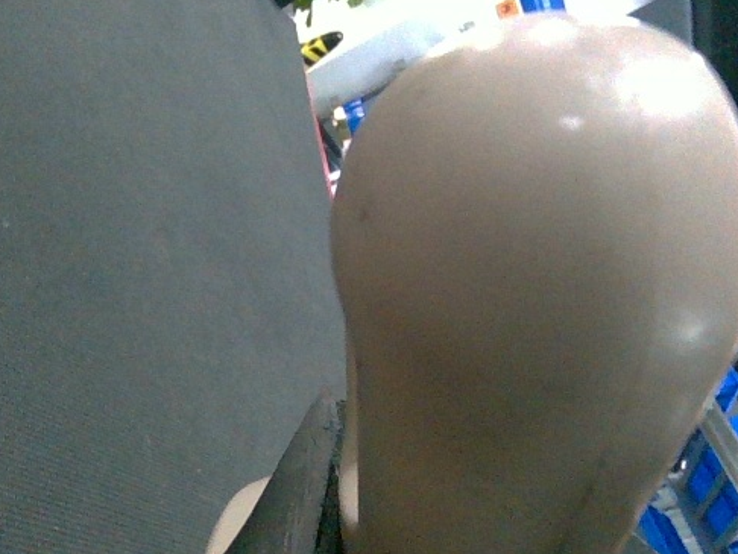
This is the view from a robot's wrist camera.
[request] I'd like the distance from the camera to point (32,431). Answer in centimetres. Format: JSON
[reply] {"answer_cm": 24.0}
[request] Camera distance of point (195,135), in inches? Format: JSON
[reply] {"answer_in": 20.9}
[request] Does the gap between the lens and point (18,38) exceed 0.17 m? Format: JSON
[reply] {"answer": true}
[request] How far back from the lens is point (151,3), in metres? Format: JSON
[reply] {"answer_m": 0.580}
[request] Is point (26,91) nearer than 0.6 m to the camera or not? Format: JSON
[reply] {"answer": true}
